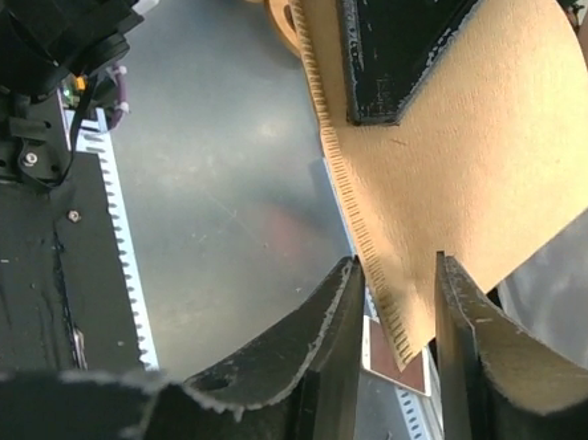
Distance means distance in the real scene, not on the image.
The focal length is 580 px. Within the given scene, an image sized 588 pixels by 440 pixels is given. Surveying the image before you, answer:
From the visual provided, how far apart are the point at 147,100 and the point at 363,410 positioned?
423mm

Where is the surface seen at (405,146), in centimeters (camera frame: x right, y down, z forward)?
(3.0, -2.0, 14.9)

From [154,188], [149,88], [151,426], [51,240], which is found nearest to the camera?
[151,426]

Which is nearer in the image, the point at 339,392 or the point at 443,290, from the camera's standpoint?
the point at 339,392

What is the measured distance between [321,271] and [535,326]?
465 millimetres

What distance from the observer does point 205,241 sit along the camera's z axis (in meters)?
0.61

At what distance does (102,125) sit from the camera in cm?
57.0

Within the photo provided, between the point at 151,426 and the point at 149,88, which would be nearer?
the point at 151,426

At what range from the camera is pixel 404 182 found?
0.15 metres

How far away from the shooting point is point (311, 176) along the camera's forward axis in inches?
31.34

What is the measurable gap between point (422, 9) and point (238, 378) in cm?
9.7

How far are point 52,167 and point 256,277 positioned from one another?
23.3 centimetres

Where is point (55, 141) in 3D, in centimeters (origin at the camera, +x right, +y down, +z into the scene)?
(-19.2, -6.6, 51.2)

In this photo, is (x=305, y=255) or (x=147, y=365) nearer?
(x=147, y=365)

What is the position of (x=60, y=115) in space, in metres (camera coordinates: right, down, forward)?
(-0.194, -0.090, 0.527)

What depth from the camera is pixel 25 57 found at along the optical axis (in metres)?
0.47

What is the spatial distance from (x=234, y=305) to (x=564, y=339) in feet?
2.03

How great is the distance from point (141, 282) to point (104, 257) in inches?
1.55

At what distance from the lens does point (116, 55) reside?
44.3cm

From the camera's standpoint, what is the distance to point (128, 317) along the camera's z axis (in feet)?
1.67

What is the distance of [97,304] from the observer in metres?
0.49

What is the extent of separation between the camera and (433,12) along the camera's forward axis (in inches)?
5.14

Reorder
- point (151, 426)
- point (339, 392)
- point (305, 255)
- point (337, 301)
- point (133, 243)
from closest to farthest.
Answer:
point (151, 426)
point (339, 392)
point (337, 301)
point (133, 243)
point (305, 255)
